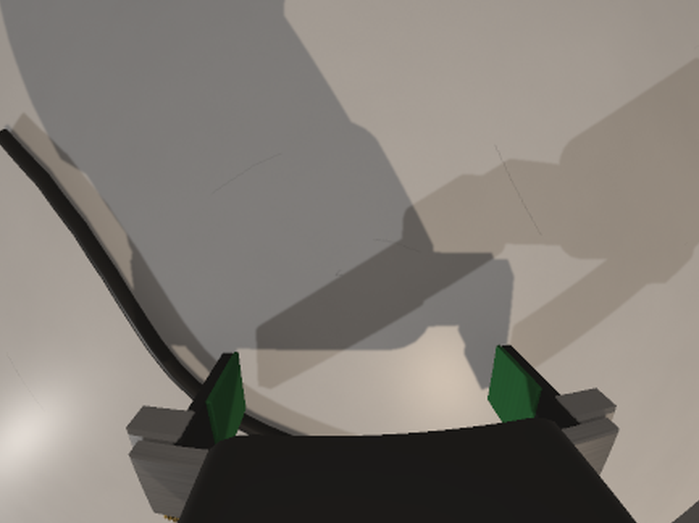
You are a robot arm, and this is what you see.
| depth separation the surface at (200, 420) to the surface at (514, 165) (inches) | 1 |
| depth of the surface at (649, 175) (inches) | 4 |
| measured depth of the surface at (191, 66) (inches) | 4 |
